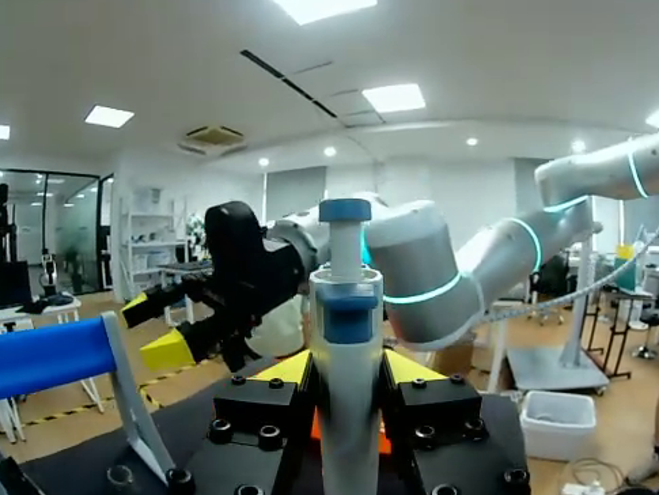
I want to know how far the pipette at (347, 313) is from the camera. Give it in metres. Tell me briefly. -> The range from the camera to the pipette at (347, 313) is 0.089 m.
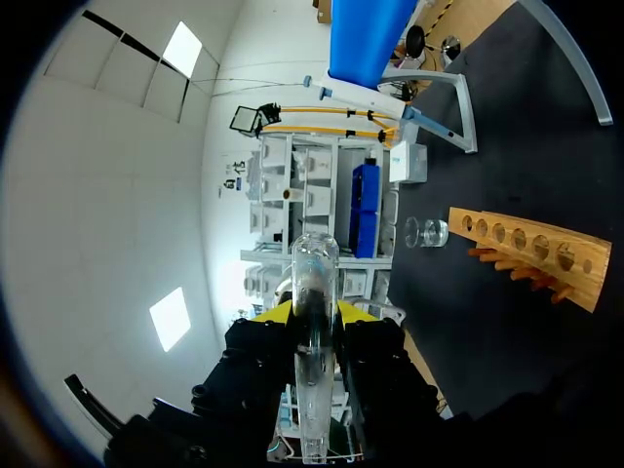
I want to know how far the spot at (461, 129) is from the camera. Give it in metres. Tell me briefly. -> The range from the camera to the spot at (461, 129) is 0.295 m.
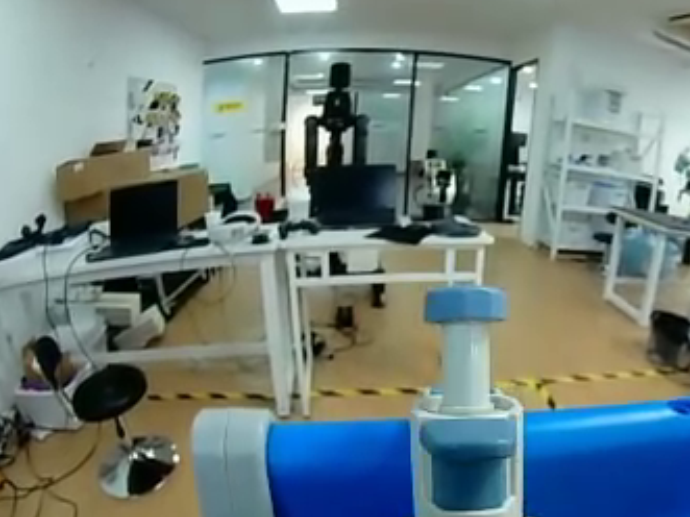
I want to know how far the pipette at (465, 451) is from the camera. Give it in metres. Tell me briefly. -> The range from the camera to the pipette at (465, 451) is 0.076 m.
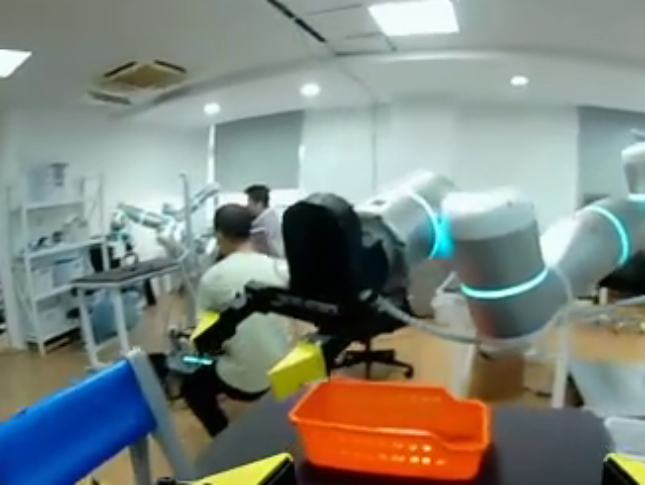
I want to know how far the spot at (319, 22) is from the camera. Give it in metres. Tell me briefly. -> The range from the camera to the spot at (319, 22) is 3.097 m.
